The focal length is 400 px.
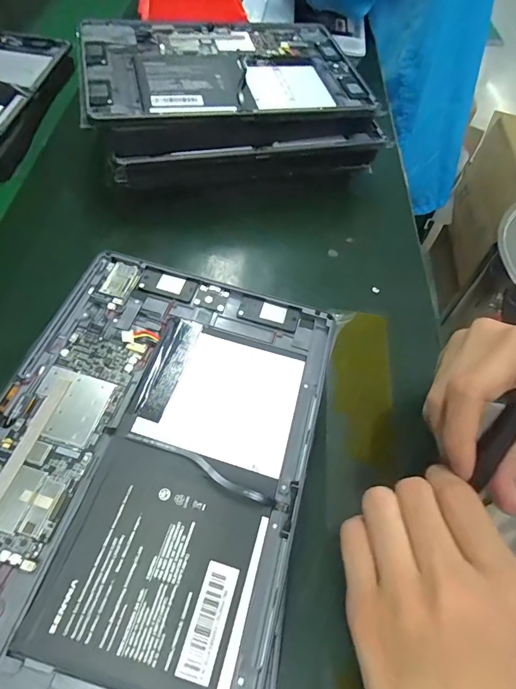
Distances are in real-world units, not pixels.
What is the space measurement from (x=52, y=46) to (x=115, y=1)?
735 millimetres

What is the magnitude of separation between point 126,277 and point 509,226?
827 mm

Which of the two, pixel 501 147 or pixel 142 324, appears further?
pixel 501 147

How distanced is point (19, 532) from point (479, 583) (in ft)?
0.641

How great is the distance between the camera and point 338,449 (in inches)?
11.06

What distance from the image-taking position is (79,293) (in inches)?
10.10

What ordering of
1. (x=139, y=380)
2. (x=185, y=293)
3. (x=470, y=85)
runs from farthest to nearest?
(x=470, y=85), (x=185, y=293), (x=139, y=380)

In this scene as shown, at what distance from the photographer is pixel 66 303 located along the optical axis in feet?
0.825

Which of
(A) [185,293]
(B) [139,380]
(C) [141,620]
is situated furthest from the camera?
(A) [185,293]

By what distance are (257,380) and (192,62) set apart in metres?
0.331

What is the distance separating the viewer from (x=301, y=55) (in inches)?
16.10

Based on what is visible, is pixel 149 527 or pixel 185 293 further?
pixel 185 293

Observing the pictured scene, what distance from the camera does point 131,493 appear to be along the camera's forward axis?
0.197 m

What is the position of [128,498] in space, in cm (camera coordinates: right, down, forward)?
(-6.4, 7.6, 19.6)

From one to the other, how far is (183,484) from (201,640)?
6.5cm

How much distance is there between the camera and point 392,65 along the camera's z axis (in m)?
0.633

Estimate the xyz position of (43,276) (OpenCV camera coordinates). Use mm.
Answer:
(-193, -62, 358)

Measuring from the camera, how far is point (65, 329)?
243 millimetres

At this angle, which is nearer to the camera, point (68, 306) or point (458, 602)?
point (458, 602)

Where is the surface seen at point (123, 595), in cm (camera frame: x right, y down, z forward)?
(-5.9, 11.0, 17.4)

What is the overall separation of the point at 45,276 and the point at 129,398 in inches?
7.96

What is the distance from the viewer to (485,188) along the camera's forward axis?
1.179 m

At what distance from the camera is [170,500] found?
0.197 meters
